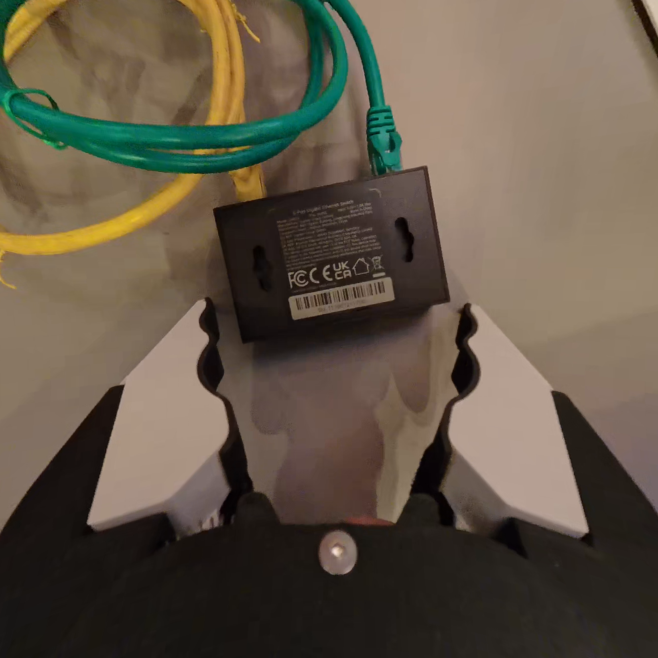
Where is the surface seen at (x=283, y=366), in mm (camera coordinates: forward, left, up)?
(149, 21, -18)

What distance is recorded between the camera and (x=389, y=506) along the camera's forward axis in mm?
145

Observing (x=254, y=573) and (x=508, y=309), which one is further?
(x=508, y=309)

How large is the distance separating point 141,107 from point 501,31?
171 mm

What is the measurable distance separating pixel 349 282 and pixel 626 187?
0.14 metres

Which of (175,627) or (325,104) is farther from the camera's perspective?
(325,104)

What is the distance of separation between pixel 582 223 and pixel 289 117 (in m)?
0.14

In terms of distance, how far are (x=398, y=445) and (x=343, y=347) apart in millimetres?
51

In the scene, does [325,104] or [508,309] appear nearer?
[325,104]

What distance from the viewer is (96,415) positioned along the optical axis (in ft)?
0.26

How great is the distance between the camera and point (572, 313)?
0.474 ft

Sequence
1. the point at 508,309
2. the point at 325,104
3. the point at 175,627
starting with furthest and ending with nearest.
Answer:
the point at 508,309 → the point at 325,104 → the point at 175,627

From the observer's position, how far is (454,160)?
5.84 inches

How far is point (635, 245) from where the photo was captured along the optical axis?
5.68 inches

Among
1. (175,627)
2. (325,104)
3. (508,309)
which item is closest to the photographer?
(175,627)

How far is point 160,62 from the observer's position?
0.504 ft

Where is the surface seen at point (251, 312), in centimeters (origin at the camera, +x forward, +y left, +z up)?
(12.8, 3.0, 0.6)

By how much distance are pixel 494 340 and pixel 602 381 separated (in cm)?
8.4

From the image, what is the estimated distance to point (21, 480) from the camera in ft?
0.49

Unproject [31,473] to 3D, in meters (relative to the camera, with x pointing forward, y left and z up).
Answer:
(0.151, 0.135, -0.066)

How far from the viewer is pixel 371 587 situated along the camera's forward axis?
4.6 centimetres

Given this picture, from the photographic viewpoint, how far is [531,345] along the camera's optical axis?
145 millimetres

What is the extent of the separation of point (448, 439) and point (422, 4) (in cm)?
19.3
